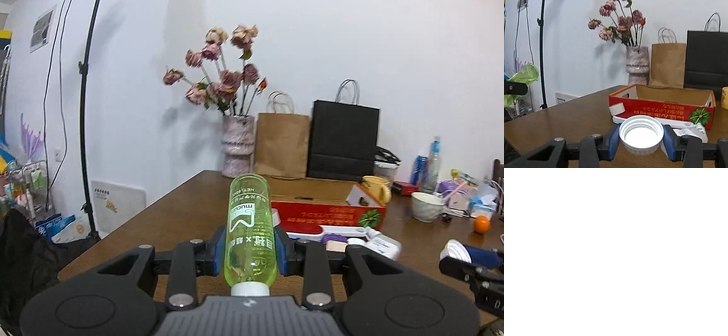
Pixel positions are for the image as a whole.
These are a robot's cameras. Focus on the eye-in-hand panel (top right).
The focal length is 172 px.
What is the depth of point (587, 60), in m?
1.243
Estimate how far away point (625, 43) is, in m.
0.942
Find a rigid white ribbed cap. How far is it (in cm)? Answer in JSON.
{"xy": [641, 134], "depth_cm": 13.6}
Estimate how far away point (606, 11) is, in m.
0.872
